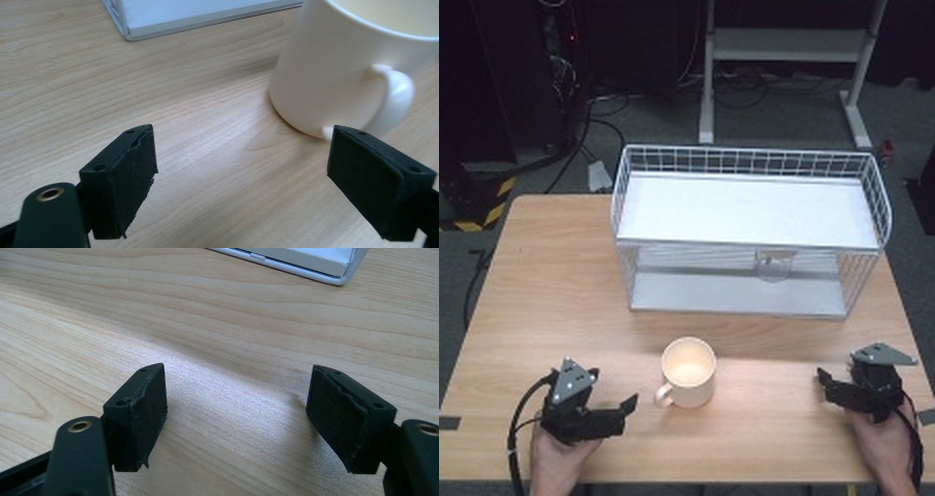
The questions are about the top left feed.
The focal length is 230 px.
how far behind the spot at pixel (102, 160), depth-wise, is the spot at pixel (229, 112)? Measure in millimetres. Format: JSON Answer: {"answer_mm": 117}
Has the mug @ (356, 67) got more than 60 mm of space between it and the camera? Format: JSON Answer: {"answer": true}
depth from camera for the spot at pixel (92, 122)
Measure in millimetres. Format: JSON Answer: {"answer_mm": 163}
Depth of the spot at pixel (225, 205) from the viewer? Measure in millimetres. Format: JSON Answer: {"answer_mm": 140}
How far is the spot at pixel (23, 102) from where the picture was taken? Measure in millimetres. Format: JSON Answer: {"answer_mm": 165}
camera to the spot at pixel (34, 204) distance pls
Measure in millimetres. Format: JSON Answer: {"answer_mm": 56}
